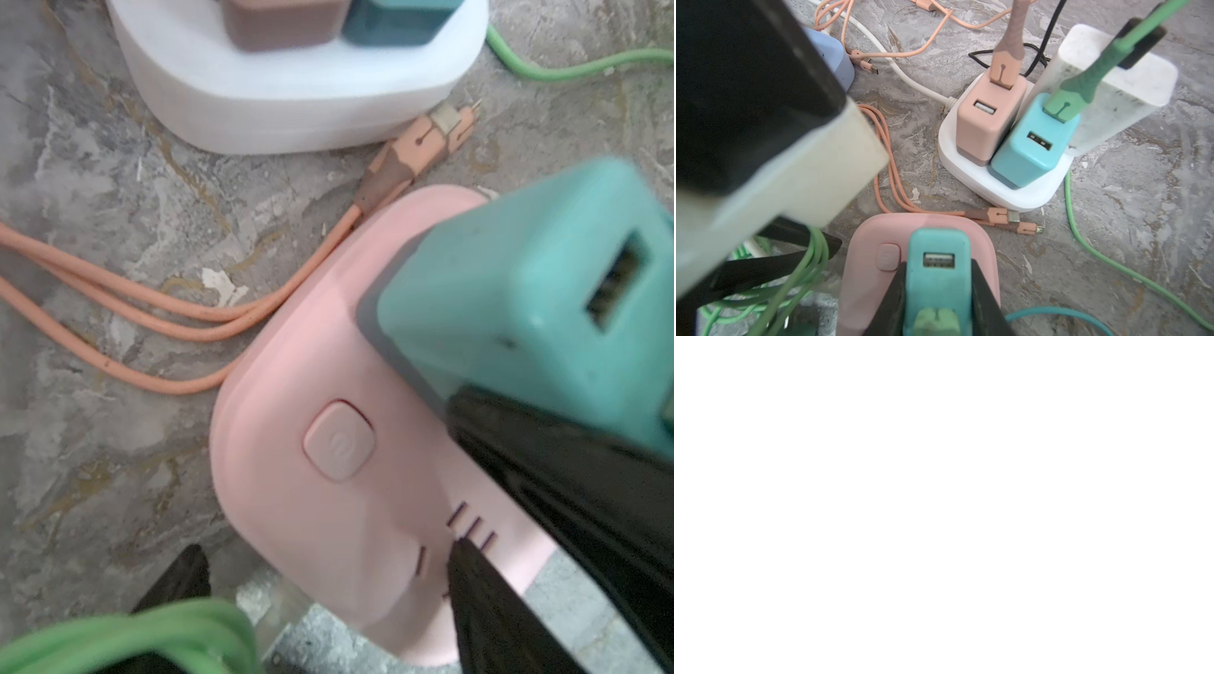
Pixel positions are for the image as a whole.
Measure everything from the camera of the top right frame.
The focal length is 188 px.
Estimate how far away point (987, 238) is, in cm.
11.7
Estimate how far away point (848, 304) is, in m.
0.113
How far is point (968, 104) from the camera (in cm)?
10.2
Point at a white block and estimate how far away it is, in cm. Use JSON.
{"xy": [1112, 95], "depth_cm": 9.3}
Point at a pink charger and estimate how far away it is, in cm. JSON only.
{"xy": [984, 128], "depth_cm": 9.6}
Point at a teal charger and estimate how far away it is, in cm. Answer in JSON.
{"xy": [1028, 151], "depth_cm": 9.3}
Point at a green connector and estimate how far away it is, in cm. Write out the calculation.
Pixel: (936, 319)
Opposite edges: (914, 322), (958, 322)
Size in the image = 958 − 914 = 44 px
True size ≈ 1.5 cm
Distance = focal length × true size ÷ size in the image = 188 × 1.5 ÷ 44 = 6.4 cm
